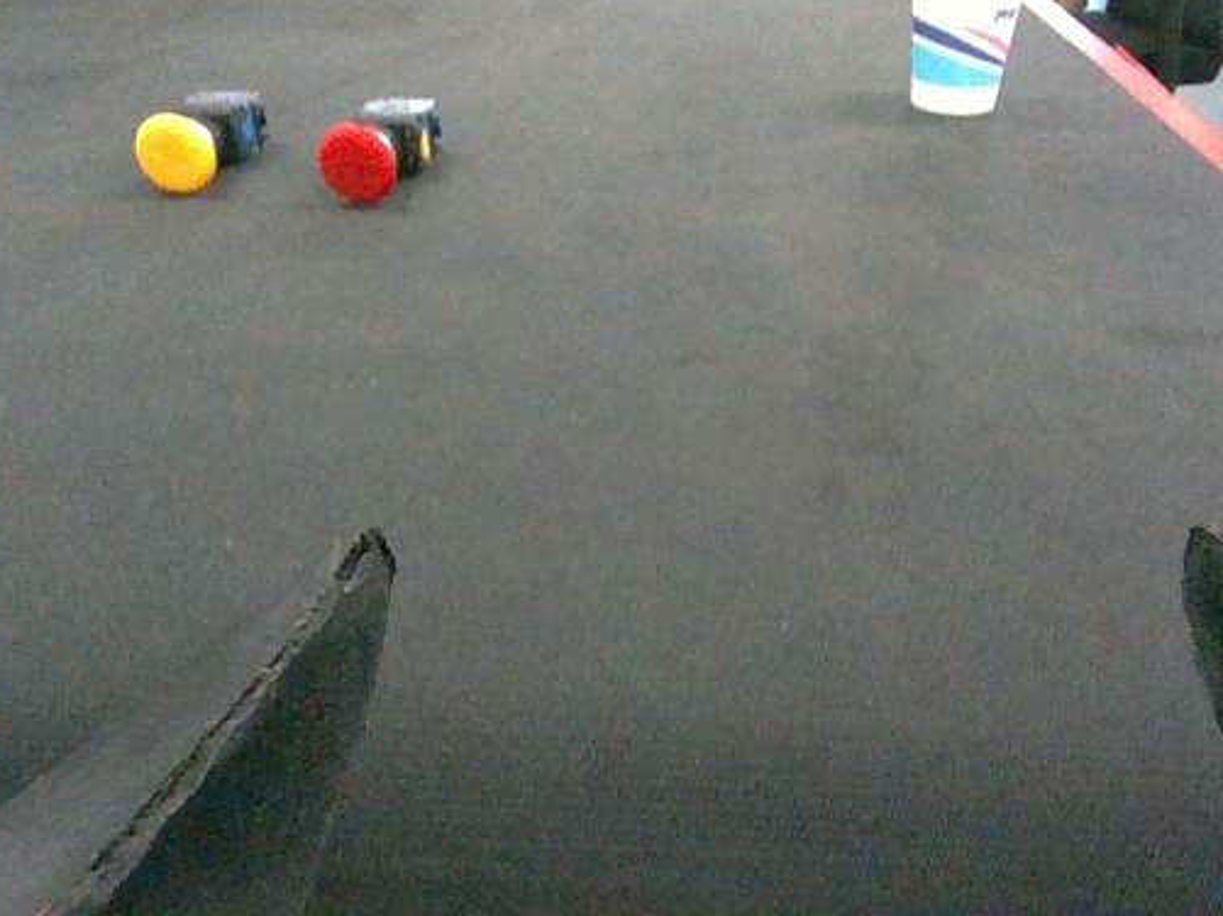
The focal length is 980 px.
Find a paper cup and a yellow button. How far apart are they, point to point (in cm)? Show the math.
Paper cup: pixel (967, 35), depth: about 62.1 cm
Yellow button: pixel (176, 150), depth: about 50.2 cm
Gap in the image plane: about 45.0 cm
Depth gap = 62.1 - 50.2 = 11.9 cm
Distance = sqrt(gap in the image plane^2 + depth gap^2) = sqrt(45.0^2 + 11.9^2) = 46.5 cm
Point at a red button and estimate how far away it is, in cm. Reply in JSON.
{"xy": [362, 159], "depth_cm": 48.8}
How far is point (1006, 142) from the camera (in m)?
0.603
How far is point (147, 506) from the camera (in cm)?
31.1
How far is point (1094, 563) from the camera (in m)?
0.289
